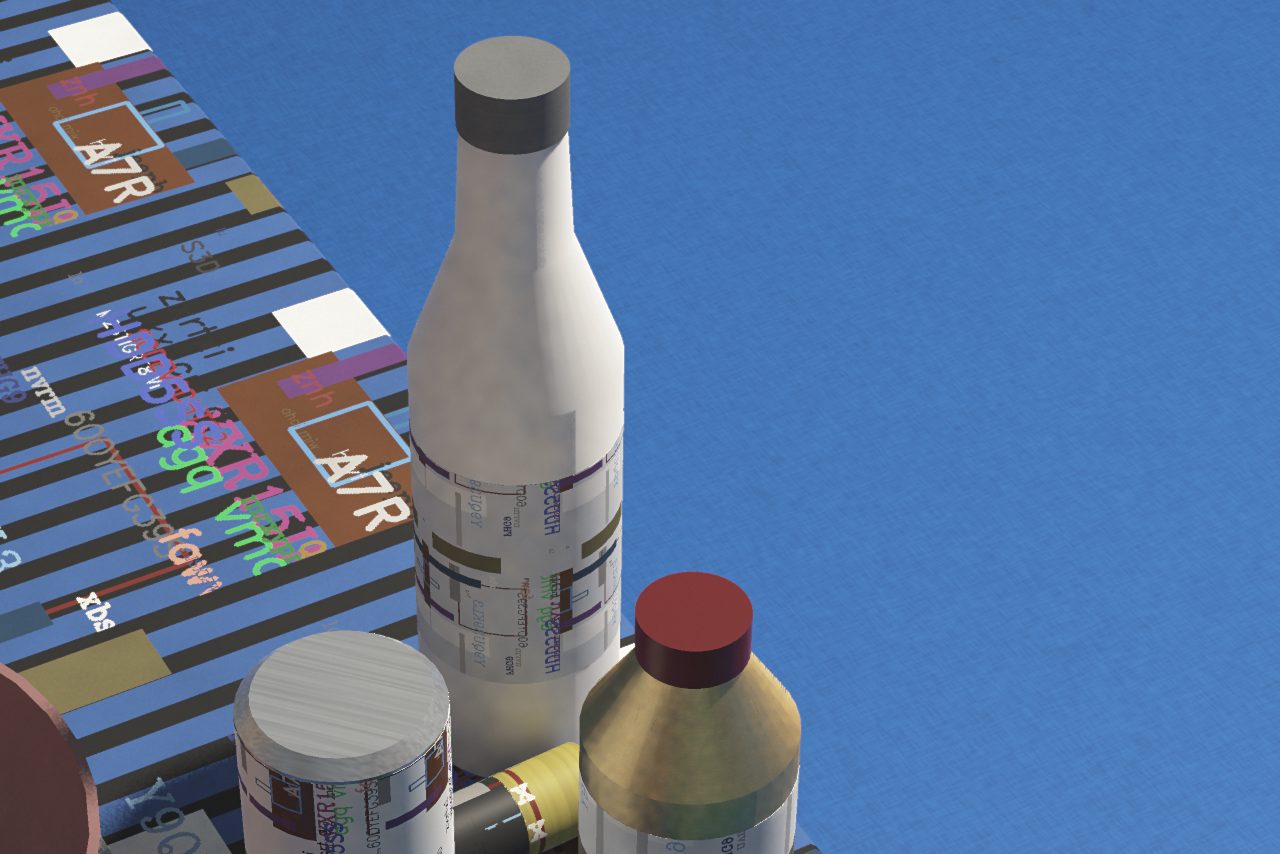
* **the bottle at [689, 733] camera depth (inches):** 32.2
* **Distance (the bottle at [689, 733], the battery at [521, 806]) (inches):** 4.3
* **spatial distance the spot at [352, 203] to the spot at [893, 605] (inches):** 23.3
